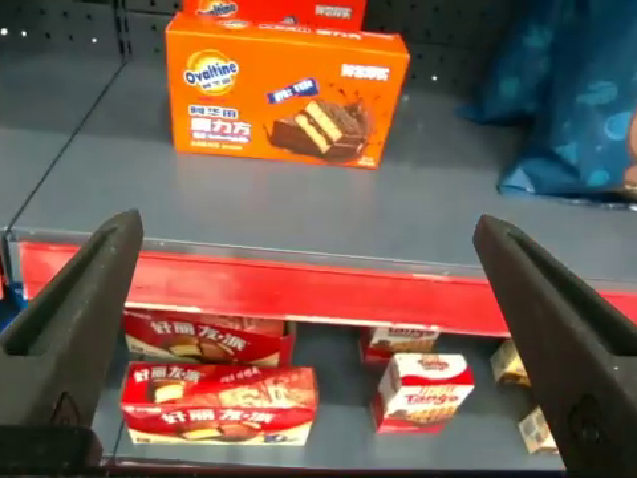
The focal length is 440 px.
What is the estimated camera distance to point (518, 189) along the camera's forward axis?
38.0cm

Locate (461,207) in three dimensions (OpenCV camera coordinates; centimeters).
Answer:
(11.2, -2.5, 35.7)

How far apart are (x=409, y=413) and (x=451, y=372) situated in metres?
0.09

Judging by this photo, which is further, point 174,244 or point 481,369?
point 481,369

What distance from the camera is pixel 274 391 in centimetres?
53.1

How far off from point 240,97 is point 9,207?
187 mm

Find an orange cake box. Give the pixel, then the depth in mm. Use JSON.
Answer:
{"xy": [285, 90], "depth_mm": 342}

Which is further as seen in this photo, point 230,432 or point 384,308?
point 230,432

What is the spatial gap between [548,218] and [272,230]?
0.728 ft

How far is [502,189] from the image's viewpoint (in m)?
0.38

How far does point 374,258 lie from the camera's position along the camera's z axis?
11.77 inches

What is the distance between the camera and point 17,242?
268 mm

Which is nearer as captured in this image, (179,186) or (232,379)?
(179,186)

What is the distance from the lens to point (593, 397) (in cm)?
8.0

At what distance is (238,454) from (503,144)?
0.50 m

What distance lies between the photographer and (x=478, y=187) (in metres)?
0.38

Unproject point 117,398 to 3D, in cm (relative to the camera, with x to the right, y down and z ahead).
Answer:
(-28.8, 23.0, 60.0)

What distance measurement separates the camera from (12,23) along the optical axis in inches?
17.38
